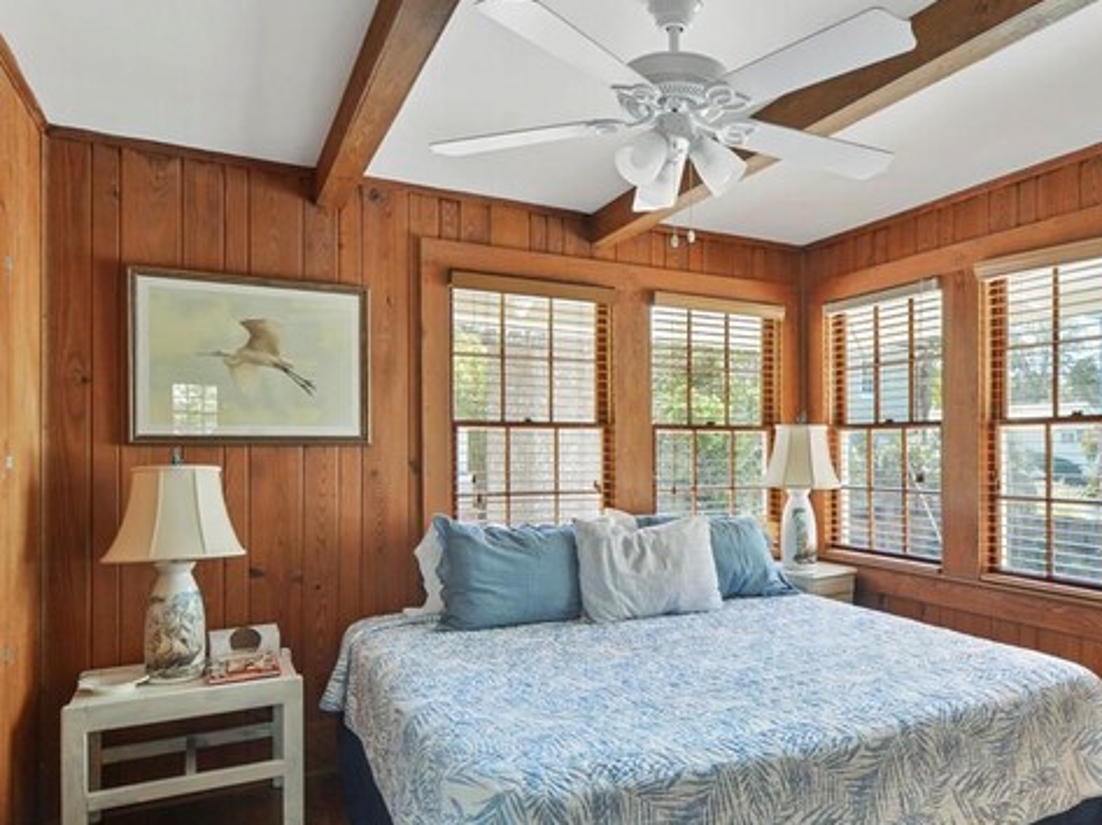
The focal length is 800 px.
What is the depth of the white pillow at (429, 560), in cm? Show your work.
Opposite edges: (432, 519), (433, 612)
True size ~ 36.4 cm
Size in the image = sqrt((433 - 432)**2 + (612 - 519)**2) = 93 px
Distance from the camera = focal length * true size / size in the image = 800 * 36.4 / 93 = 313.1 cm
